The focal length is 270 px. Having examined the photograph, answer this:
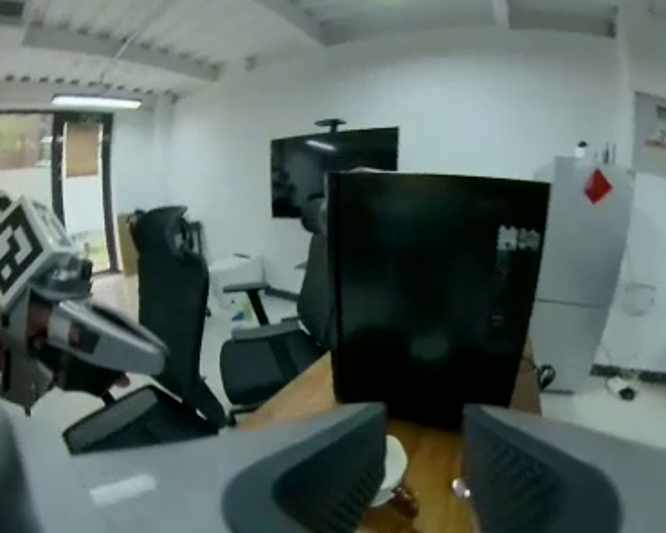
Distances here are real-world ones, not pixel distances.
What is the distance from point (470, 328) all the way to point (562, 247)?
1.270m

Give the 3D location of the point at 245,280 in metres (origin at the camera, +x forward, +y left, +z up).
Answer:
(3.171, 0.989, -0.146)

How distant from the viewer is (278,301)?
327.8 cm

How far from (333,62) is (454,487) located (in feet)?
10.048

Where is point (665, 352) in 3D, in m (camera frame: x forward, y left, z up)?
(0.933, -2.330, -0.635)

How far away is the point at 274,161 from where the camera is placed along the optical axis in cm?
239.6

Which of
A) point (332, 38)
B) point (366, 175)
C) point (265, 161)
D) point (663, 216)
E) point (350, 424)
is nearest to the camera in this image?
point (350, 424)

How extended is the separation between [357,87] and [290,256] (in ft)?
5.830

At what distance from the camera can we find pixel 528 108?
142.2 cm

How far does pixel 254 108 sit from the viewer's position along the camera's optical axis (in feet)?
9.778

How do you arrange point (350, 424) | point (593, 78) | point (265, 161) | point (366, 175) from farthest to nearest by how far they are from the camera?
point (265, 161) → point (593, 78) → point (366, 175) → point (350, 424)

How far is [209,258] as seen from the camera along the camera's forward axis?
3.896 meters

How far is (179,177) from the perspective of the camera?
408.8cm

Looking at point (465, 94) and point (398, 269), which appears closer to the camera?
point (398, 269)

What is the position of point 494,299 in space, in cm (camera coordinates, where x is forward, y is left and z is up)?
(35.3, -23.8, -5.0)

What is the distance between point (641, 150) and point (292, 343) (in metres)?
2.439

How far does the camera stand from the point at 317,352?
1.271 meters

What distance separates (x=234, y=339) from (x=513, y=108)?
2.159 metres

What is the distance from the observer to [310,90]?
8.247 feet

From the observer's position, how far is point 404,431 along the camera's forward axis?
1.549 feet

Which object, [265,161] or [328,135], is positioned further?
[265,161]

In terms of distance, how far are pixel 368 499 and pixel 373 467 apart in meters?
0.016

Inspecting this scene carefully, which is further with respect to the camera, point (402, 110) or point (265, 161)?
point (265, 161)
